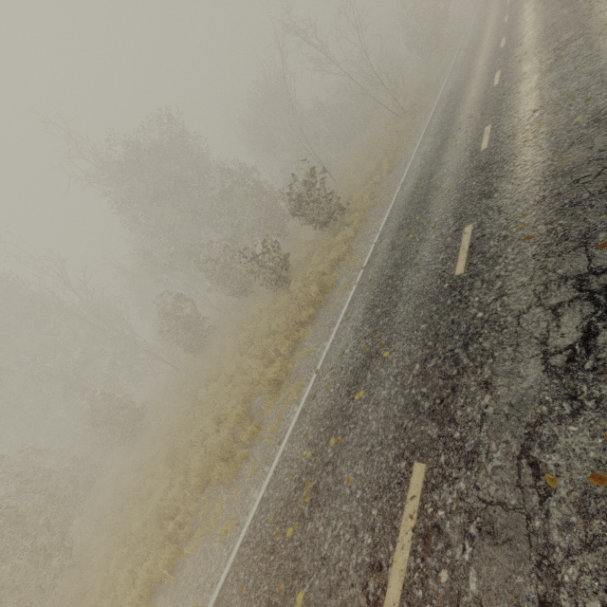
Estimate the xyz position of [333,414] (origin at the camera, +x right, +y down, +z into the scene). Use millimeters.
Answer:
(584, 2180, 5938)

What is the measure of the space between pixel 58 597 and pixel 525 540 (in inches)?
669

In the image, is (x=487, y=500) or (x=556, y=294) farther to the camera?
(x=556, y=294)

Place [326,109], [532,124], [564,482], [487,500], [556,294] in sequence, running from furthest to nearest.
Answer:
[326,109] → [532,124] → [556,294] → [487,500] → [564,482]

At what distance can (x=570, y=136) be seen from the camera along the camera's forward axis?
5.91 metres

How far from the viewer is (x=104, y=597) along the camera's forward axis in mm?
8688

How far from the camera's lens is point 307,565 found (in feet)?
13.7

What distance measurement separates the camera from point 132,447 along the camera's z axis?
61.5 feet

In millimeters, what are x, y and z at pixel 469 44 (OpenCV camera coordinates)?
(11312, -17628, 20625)

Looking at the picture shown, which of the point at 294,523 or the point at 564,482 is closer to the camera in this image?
the point at 564,482

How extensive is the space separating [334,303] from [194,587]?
7.65 metres

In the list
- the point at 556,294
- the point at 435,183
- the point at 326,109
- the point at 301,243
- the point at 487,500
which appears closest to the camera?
the point at 487,500

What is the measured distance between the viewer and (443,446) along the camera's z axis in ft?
12.4

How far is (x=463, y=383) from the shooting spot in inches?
163

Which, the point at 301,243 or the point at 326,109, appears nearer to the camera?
the point at 301,243

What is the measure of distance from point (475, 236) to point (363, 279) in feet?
11.5

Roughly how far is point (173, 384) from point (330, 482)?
19.8 meters

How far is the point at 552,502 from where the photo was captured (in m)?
2.71

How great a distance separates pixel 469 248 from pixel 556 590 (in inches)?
199

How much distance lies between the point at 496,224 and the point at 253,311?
13673 mm

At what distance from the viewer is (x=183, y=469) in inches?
400

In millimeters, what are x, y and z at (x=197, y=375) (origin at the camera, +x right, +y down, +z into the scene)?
(-5831, 3948, 16734)

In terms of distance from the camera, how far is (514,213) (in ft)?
18.5
